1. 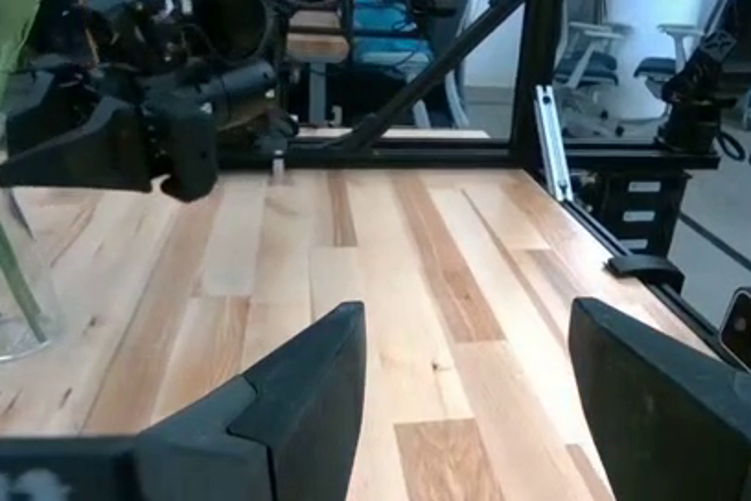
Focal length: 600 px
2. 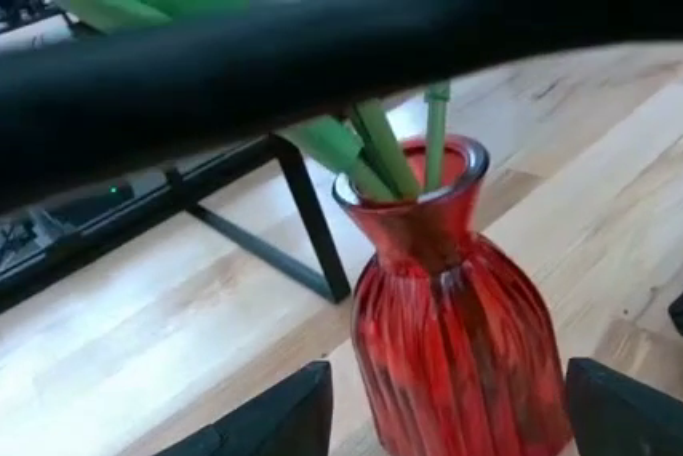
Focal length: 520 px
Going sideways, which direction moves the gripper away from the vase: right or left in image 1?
right
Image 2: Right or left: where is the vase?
right
